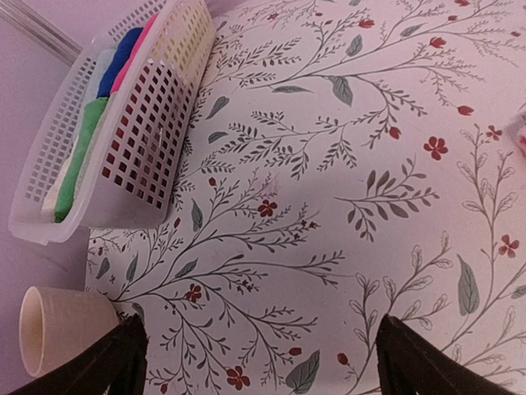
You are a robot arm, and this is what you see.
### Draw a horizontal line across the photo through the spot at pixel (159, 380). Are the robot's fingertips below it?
No.

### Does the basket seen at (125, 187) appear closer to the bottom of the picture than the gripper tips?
No.

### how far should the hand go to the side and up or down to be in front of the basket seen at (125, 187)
Needs 10.2 centimetres left and 0.9 centimetres up to point at the basket seen at (125, 187).

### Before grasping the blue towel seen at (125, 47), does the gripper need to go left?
Yes

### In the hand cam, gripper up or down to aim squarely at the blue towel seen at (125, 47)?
Shift up, then it points at the blue towel seen at (125, 47).

